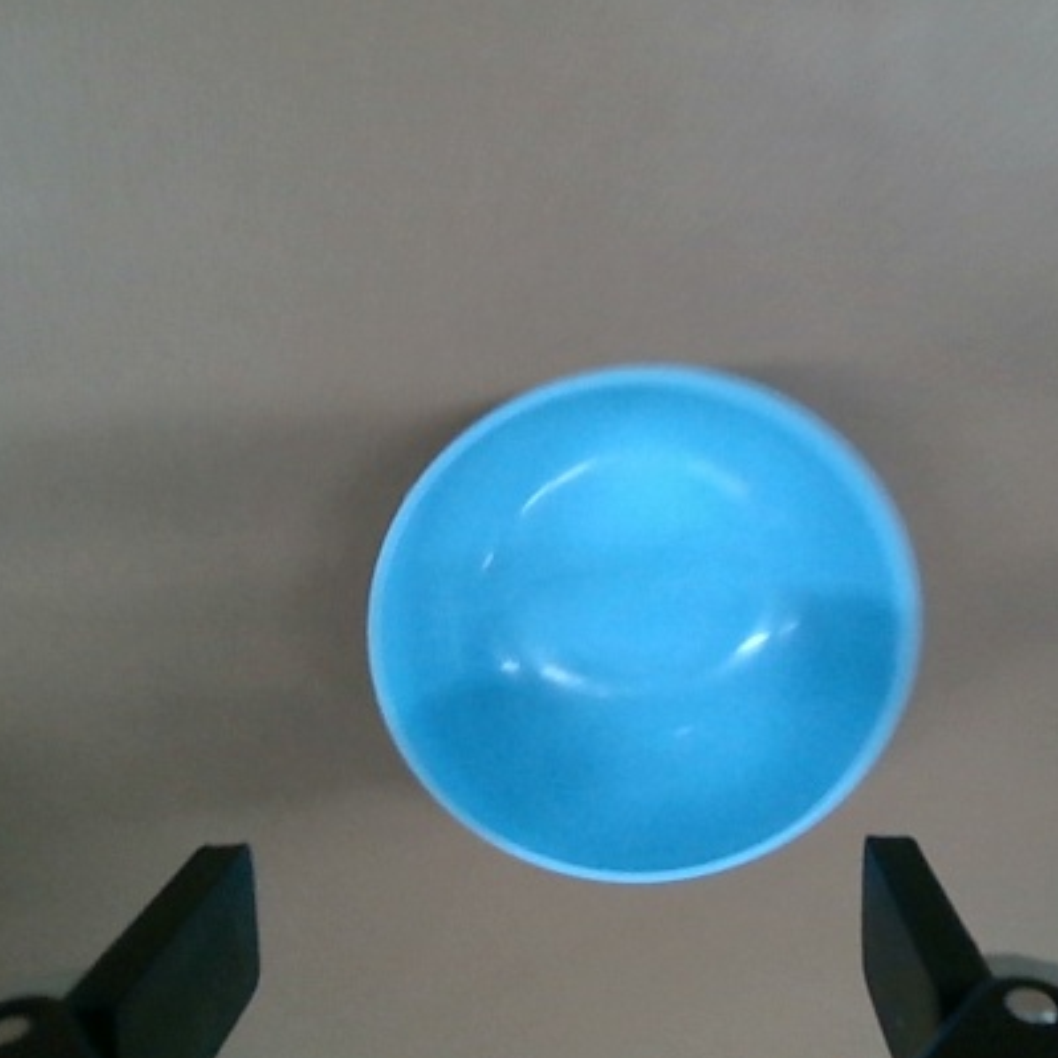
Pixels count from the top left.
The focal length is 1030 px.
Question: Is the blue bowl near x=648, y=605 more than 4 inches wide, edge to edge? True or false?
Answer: True

